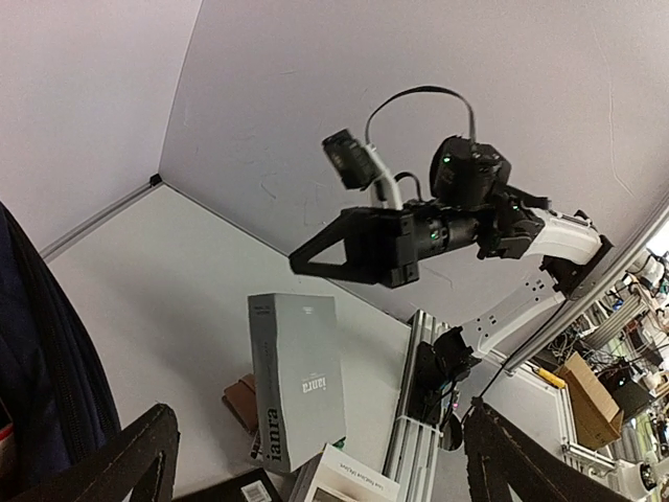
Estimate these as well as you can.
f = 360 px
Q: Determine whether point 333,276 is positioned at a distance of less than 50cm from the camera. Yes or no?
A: yes
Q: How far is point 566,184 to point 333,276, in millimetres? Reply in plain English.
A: The segment joining point 566,184 and point 333,276 has a length of 548mm.
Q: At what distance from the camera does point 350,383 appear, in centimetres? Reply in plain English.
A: From where the picture was taken, point 350,383 is about 63.1cm away.
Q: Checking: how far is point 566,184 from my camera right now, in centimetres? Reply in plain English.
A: Relative to the camera, point 566,184 sits at a depth of 57.5cm.
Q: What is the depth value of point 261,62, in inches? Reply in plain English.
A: The distance from the camera to point 261,62 is 25.3in.
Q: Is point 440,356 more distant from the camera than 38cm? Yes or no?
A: yes
